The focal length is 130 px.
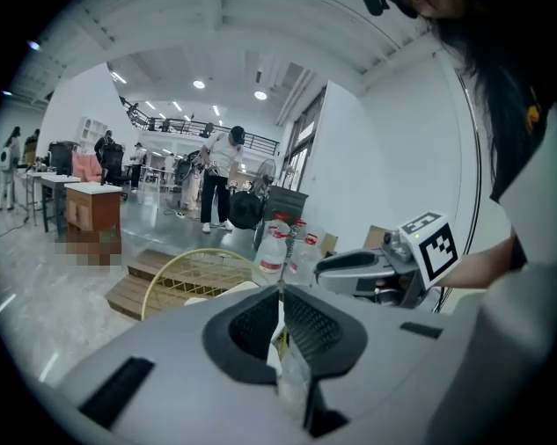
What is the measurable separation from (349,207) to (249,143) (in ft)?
21.121

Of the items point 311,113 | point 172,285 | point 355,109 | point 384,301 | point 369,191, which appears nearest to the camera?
point 384,301

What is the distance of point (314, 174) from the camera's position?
2.174 meters

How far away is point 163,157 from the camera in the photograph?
15.590 feet

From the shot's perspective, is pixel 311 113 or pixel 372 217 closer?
pixel 372 217

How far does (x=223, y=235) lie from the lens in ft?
6.311

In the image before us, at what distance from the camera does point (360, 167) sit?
1.201m

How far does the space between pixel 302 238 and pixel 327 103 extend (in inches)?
108.60

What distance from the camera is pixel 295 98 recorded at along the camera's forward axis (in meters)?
3.841

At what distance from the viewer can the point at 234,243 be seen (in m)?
1.782

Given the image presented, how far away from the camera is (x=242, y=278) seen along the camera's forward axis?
120.0 cm

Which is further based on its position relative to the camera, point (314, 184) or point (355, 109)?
point (314, 184)

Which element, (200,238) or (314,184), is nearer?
(200,238)

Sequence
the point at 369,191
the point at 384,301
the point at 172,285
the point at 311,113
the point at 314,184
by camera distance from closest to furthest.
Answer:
the point at 384,301
the point at 172,285
the point at 369,191
the point at 314,184
the point at 311,113

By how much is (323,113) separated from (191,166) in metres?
2.878

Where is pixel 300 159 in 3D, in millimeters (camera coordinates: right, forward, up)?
(669, 3785, 1928)

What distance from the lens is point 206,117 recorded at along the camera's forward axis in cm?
510.1

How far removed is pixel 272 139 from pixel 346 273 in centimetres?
738.7

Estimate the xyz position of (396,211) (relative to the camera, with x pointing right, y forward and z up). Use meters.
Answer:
(0.876, 0.788, 0.080)

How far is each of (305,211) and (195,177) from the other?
231.3cm

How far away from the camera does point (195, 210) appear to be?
106.16 inches

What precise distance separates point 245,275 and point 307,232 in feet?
2.801

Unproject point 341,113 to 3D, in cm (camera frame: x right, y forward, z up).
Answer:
(97.6, 158.3, 168.8)
